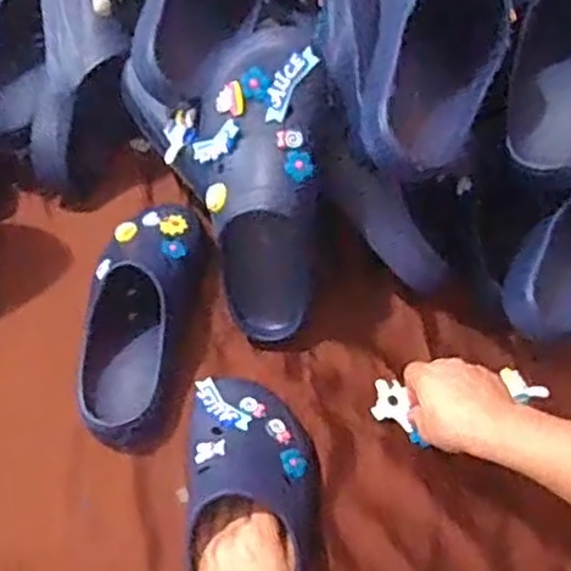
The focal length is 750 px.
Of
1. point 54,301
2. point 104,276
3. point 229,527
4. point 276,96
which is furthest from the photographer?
point 54,301

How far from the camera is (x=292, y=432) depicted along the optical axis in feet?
2.14

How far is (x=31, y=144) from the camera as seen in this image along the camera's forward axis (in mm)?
821

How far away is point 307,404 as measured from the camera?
0.70 m

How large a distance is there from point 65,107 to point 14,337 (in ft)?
0.83

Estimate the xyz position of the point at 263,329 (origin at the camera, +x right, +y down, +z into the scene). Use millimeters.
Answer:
(-23, 47, 753)

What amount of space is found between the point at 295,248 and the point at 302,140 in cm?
13.9

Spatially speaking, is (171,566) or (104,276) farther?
(104,276)

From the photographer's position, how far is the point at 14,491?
2.174 feet

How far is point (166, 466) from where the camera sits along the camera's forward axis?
0.67 meters

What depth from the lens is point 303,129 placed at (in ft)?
2.11

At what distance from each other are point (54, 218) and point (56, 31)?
0.643 feet

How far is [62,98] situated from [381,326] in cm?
41.3

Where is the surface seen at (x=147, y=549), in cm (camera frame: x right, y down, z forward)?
(-12.0, 23.0, 63.0)

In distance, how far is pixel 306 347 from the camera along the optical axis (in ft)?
2.46

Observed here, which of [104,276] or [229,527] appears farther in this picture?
[104,276]

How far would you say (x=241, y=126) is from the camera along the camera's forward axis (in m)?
0.65

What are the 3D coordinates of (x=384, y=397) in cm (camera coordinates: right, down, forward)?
(9.3, 10.9, 70.9)

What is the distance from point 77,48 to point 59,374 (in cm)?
34.3

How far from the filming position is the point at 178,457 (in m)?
0.68

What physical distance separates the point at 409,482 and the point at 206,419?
19.3 centimetres

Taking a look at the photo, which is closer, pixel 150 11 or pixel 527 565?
pixel 527 565

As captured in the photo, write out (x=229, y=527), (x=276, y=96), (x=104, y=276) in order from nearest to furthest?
1. (x=229, y=527)
2. (x=276, y=96)
3. (x=104, y=276)
